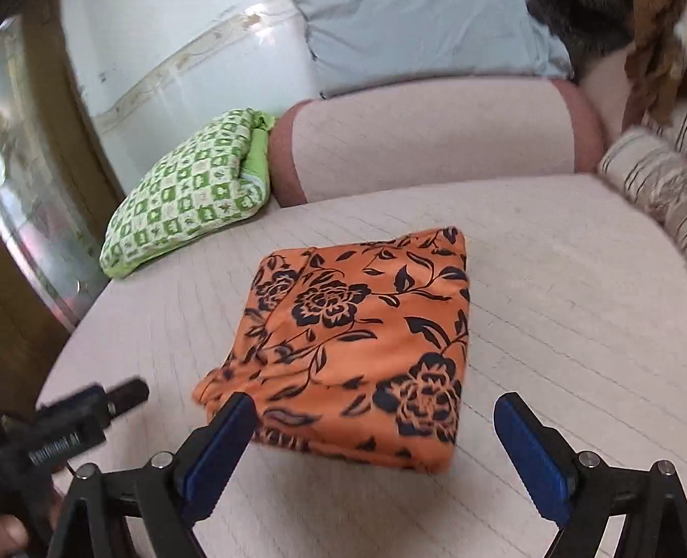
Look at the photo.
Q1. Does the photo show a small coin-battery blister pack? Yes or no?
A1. No

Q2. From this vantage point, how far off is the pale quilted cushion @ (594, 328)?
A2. 9.6 in

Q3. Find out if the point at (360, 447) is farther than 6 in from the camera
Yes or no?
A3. Yes

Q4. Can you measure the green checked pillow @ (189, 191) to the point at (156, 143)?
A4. 26.2 in

